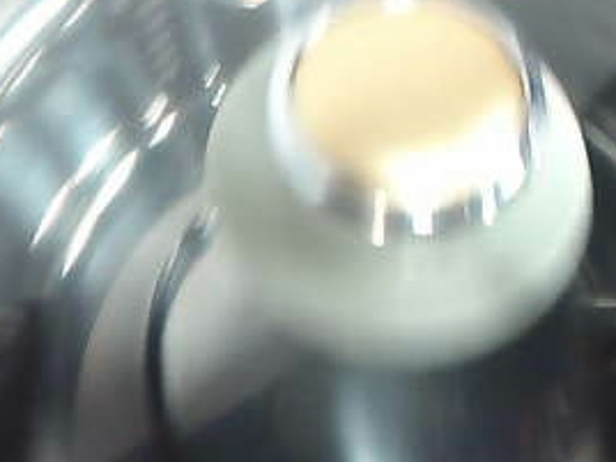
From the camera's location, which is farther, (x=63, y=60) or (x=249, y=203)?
(x=63, y=60)

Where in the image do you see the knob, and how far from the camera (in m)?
(396, 180), 0.154 m

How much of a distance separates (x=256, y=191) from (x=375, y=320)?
2.8 centimetres

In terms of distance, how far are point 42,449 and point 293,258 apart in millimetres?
83

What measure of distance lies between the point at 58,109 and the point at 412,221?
126 mm

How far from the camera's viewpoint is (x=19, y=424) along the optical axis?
120 millimetres

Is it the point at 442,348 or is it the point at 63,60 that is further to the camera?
the point at 63,60

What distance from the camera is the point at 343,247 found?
6.45 inches

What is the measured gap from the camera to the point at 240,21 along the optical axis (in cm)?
26.6

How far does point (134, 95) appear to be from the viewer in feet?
0.856

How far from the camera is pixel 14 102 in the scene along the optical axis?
0.250m

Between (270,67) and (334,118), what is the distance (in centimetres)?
1.7

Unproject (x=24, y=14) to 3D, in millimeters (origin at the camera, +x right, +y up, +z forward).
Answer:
(-68, 52, 248)

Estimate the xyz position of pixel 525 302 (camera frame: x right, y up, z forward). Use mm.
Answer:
(35, -11, 170)

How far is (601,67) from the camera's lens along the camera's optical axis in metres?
0.257

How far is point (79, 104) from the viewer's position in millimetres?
256

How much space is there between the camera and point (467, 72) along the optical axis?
6.29 inches
